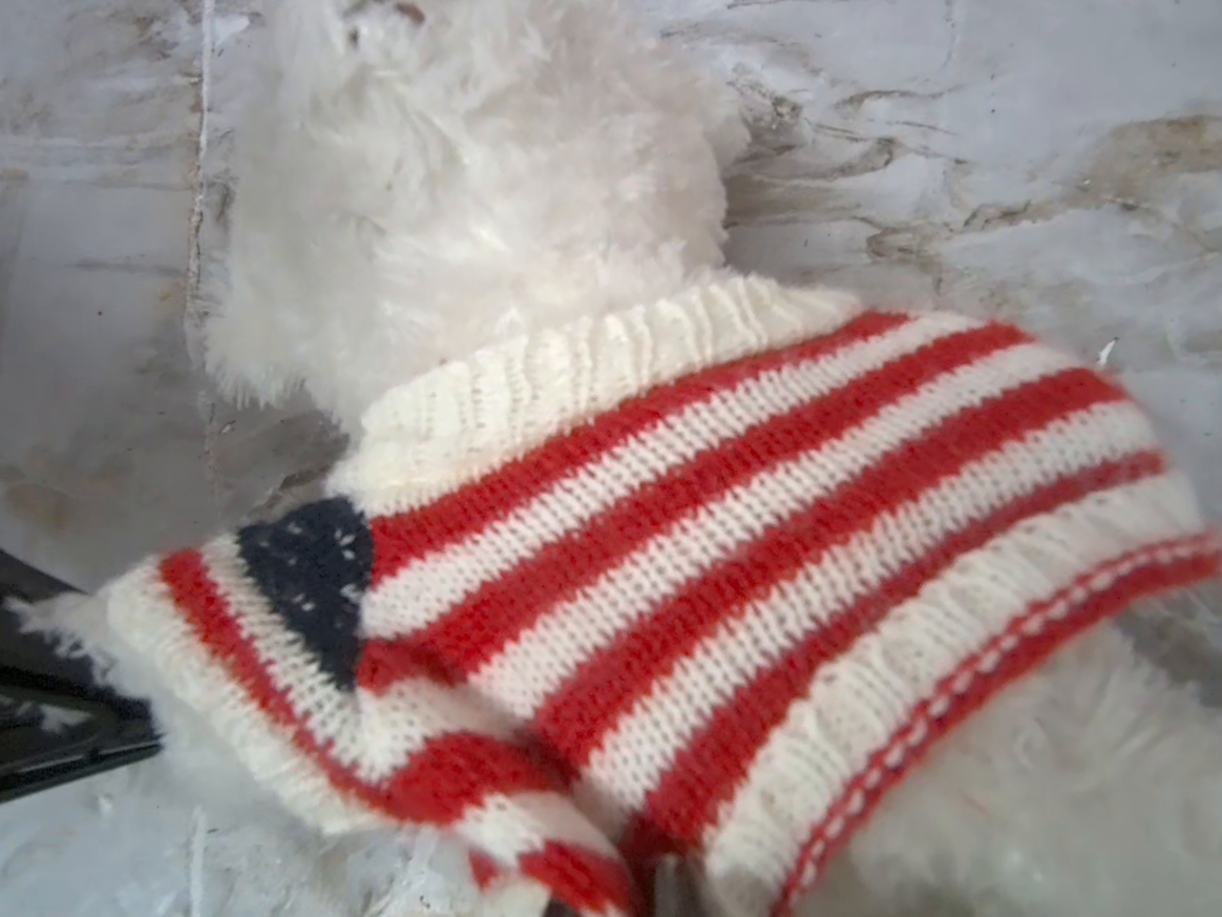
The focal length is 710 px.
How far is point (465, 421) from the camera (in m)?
0.111
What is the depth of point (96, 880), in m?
0.190
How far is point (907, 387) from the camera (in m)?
0.108
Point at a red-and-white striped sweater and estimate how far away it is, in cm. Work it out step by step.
Location: (694, 545)
Edge pixels: (472, 357), (874, 803)
Span in the image = sqrt((874 - 472)^2 + (803 - 357)^2) = 600 px
Actual span ≈ 8.3 cm
Distance = focal length * actual span / span in the image = 710 * 8.3 / 600 = 9.8 cm
